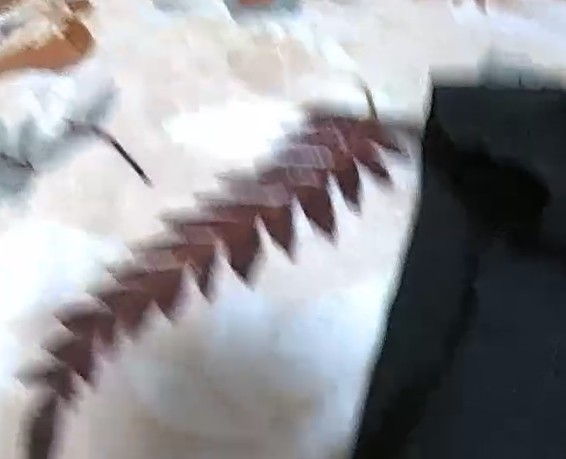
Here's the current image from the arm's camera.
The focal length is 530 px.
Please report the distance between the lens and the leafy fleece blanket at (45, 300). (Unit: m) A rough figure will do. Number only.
0.19

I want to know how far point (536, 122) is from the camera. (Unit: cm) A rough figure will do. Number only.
21

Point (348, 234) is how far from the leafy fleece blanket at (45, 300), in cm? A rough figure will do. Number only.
12

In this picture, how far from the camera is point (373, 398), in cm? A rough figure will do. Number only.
16

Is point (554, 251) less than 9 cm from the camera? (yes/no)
No

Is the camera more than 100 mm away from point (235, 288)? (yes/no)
Yes

